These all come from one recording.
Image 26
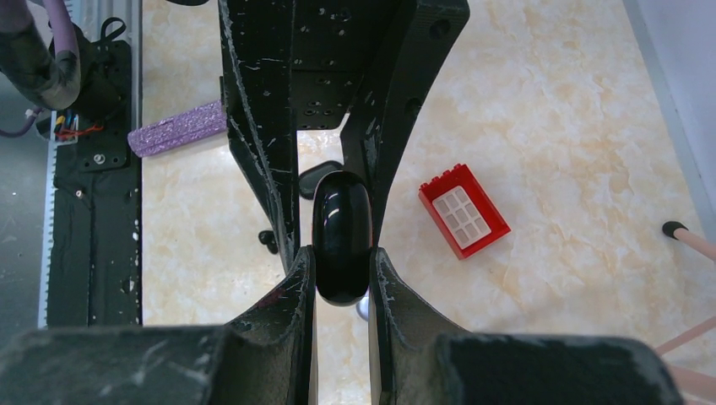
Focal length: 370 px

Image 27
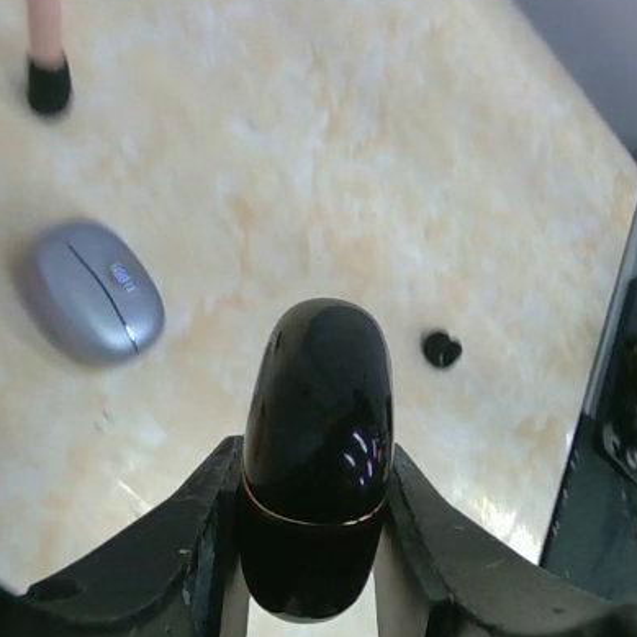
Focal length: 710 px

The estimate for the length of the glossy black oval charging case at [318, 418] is 56 mm.
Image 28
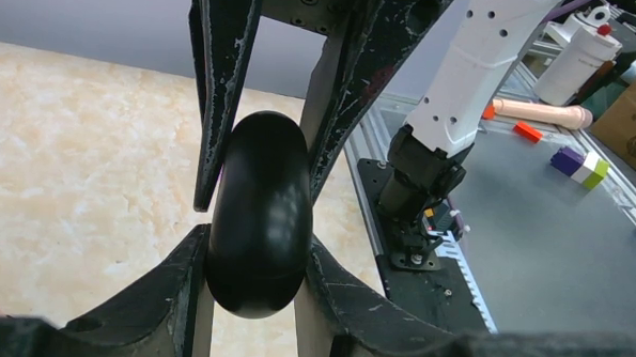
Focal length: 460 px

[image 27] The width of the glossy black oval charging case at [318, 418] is 23 mm.
